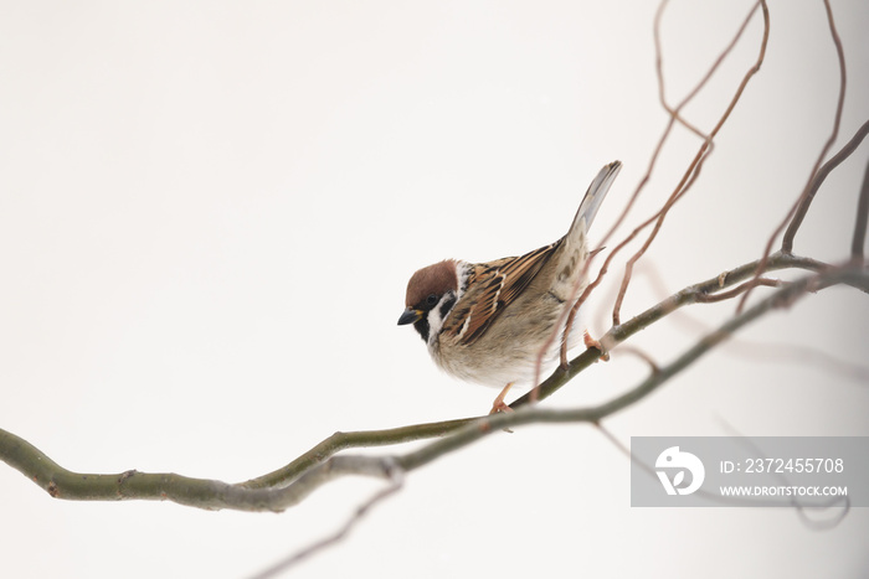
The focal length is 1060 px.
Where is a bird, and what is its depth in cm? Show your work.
Location: (503, 303)
Endpoints: (433, 360), (620, 169)
Size in the image = √((620 - 433)² + (360 - 169)²) = 267 px
True size ≈ 11.5 cm
Distance = focal length · true size / size in the image = 1060 · 11.5 / 267 = 45.7 cm
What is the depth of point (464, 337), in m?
0.460
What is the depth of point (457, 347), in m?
0.464
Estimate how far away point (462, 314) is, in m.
0.470
